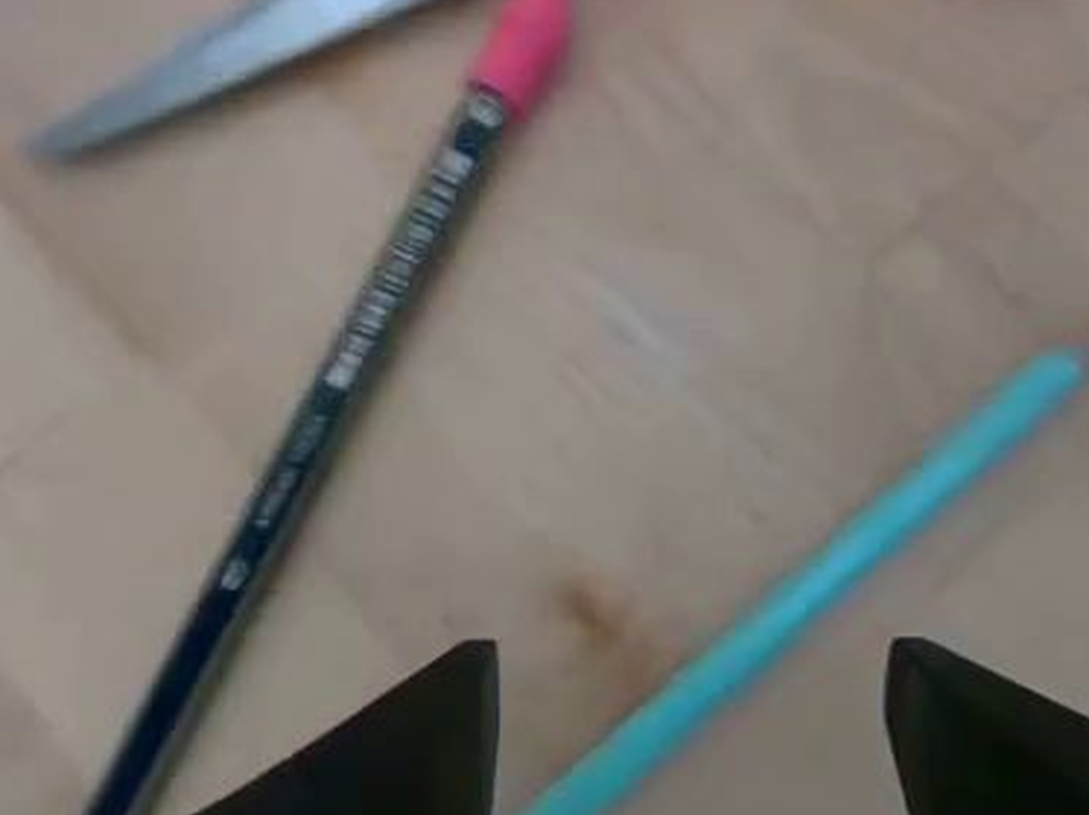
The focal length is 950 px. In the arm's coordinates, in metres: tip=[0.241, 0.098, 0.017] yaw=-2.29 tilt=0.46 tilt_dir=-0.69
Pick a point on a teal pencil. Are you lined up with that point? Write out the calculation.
Teal pencil: pixel (833, 594)
Where the gripper would land: (671, 662)
Gap right in the image ≈ 0.024 m
Gap up in the image ≈ 0.010 m
Image right, in the arm's axes = (cos(yaw), sin(yaw)) = (cos(-2.29), sin(-2.29)) = (-0.659, -0.752)
Image up, in the arm's axes = (-sin(yaw), cos(yaw)) = (0.752, -0.659)
Move = gap right × image right + gap up × image up = 0.024 × (-0.659, -0.752) + 0.010 × (0.752, -0.659) = (-0.008, -0.025) m
Goal = tip + move = (0.241, 0.098) + (-0.008, -0.025) = (0.233, 0.073) m
Length of the move = √((-0.008)² + (-0.025)²) = 0.026 m
Lined up (within 0.02 m)? 0.026 ≥ 0.02, so no
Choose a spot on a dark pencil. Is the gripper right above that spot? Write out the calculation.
Dark pencil: pixel (348, 363)
Where the gripper would land: (671, 662)
Gap right in the image ≈ -0.050 m
Gap up in the image ≈ 0.045 m
Image right, in the arm's axes = (cos(yaw), sin(yaw)) = (cos(-2.29), sin(-2.29)) = (-0.659, -0.752)
Image up, in the arm's axes = (-sin(yaw), cos(yaw)) = (0.752, -0.659)
Move = gap right × image right + gap up × image up = -0.050 × (-0.659, -0.752) + 0.045 × (0.752, -0.659) = (0.067, 0.008) m
Goal = tip + move = (0.241, 0.098) + (0.067, 0.008) = (0.308, 0.106) m
Length of the move = √(0.067² + 0.008²) = 0.067 m
Lined up (within 0.02 m)? 0.067 ≥ 0.02, so no
